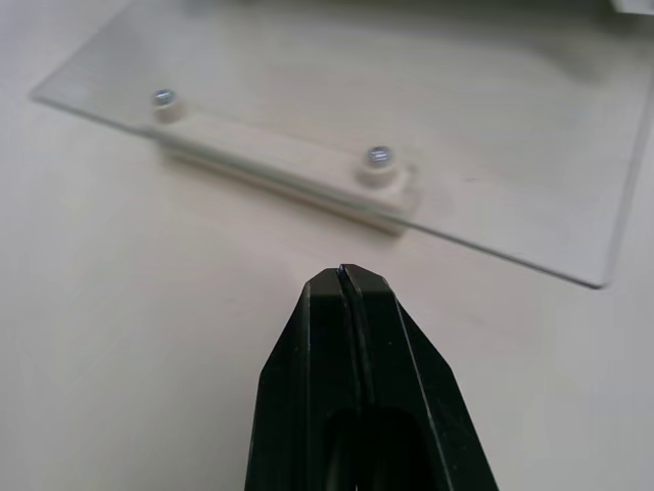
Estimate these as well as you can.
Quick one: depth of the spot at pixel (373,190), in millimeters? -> 143 millimeters
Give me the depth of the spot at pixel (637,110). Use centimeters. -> 15.4 centimeters
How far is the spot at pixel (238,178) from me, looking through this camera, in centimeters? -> 17.6 centimeters
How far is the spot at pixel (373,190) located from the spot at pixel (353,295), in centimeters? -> 7.5 centimeters
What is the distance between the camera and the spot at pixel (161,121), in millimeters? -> 184 millimeters
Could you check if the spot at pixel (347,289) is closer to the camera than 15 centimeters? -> yes
